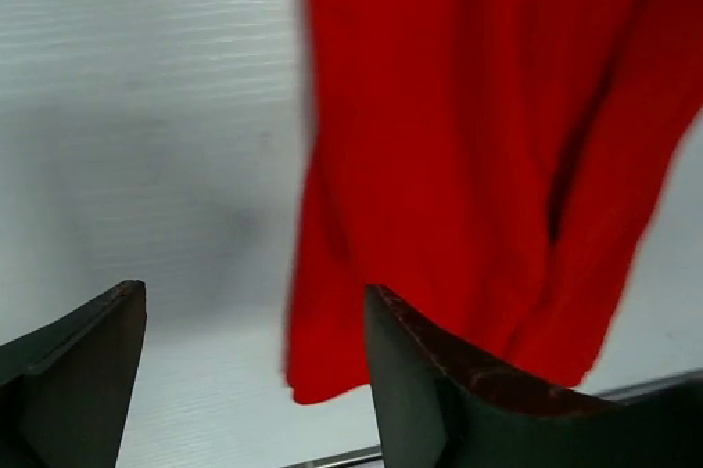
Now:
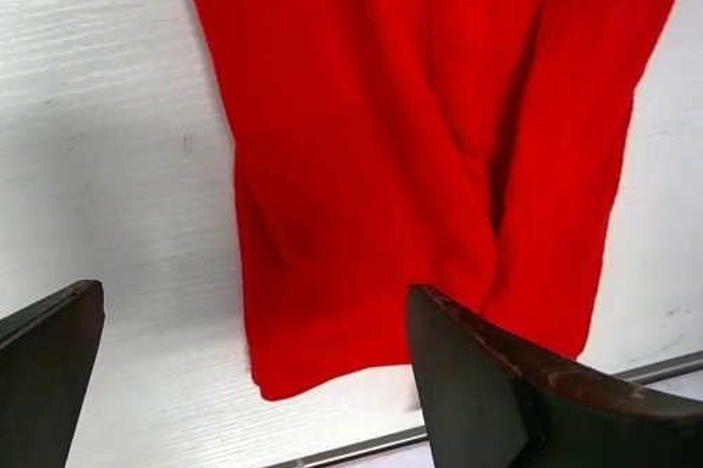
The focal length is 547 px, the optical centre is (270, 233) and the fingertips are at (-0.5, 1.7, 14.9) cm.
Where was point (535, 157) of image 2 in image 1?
[598, 182]
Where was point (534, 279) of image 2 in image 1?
[569, 298]
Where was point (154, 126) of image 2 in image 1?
[235, 119]
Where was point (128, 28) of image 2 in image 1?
[230, 14]
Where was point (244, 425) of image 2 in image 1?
[267, 427]
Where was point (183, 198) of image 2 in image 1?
[250, 195]
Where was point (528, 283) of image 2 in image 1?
[565, 302]
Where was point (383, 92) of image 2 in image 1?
[470, 105]
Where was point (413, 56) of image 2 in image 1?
[511, 74]
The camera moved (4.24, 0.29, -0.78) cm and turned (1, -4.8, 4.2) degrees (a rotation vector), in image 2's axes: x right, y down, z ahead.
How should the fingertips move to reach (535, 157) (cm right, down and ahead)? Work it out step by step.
Same point in image 1: (598, 182)
Lens distortion: small
Corrected for the turn = (598, 182) rotated by (-1, 4.8, -4.2) degrees = (658, 162)
Disparity in x = 658 − 535 = 123 px
Pixels from centre = 658 − 270 = 388 px
Depth = (focal length × move right − pixels from centre × move ahead) / disparity = (547 × 4.24 − 388 × (-0.78)) / 123 = (2319.28 − (-302.64)) / 123 = 2621.92 / 123 = 21.3 cm
Right of the camera = (x − centre x) × depth / focal length = (535 − 270) × 21.3 / 547 = 10.3 cm
Down from the camera = (y − centre y) × depth / focal length = (157 − 233) × 21.3 / 547 = -3.0 cm
From the fingertips = (right, down, depth) − fingertips = (10.3, -3.0, 21.3) − (-0.5, 1.7, 14.9) = (10.8, -4.7, 6.4) cm
If I closed now, would that point be between the fingertips? no
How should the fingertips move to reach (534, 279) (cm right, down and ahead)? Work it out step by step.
Same point in image 1: (569, 298)
Lens distortion: small
Corrected for the turn = (569, 298) rotated by (-1, 4.8, -4.2) degrees = (637, 286)
Disparity in x = 637 − 534 = 103 px
Pixels from centre = 637 − 270 = 367 px
Depth = (focal length × move right − pixels from centre × move ahead) / disparity = (547 × 4.24 − 367 × (-0.78)) / 103 = (2319.28 − (-286.26)) / 103 = 2605.54 / 103 = 25.3 cm
Right of the camera = (x − centre x) × depth / focal length = (534 − 270) × 25.3 / 547 = 12.2 cm
Down from the camera = (y − centre y) × depth / focal length = (279 − 233) × 25.3 / 547 = 2.1 cm
From the fingertips = (right, down, depth) − fingertips = (12.2, 2.1, 25.3) − (-0.5, 1.7, 14.9) = (12.7, 0.4, 10.4) cm
If I closed now, would that point be between the fingertips? no
